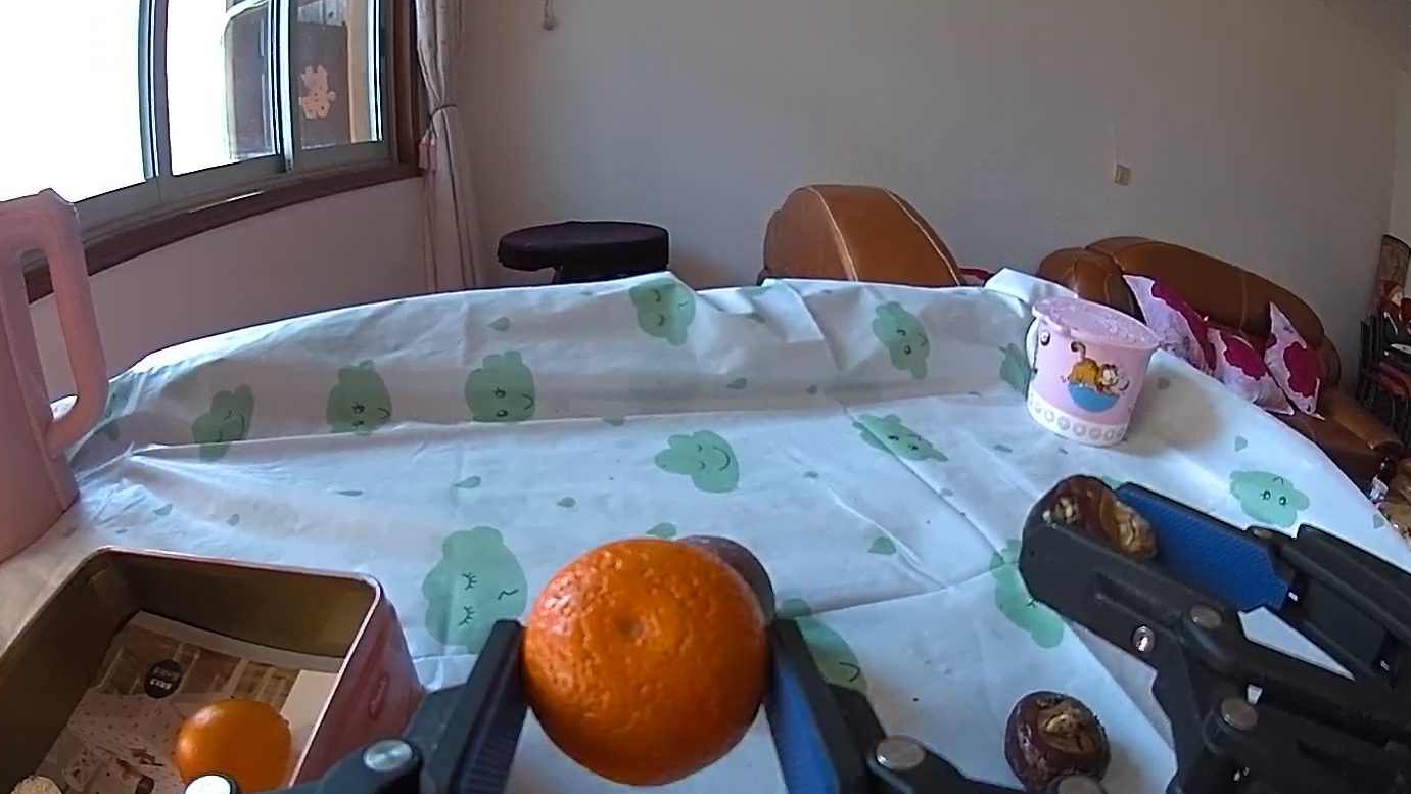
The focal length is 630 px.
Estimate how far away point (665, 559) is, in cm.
11.2
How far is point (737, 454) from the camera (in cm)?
34.3
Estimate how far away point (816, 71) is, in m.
1.967
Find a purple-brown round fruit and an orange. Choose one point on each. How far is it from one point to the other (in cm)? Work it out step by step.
Purple-brown round fruit: at (1050, 740), depth: about 15.0 cm
Orange: at (642, 656), depth: about 9.9 cm
Offset across the image: about 13.5 cm
Depth offset = 15.0 - 9.9 = 5.1 cm
Distance = sqrt(offset across the image^2 + depth offset^2) = sqrt(13.5^2 + 5.1^2) = 14.4 cm
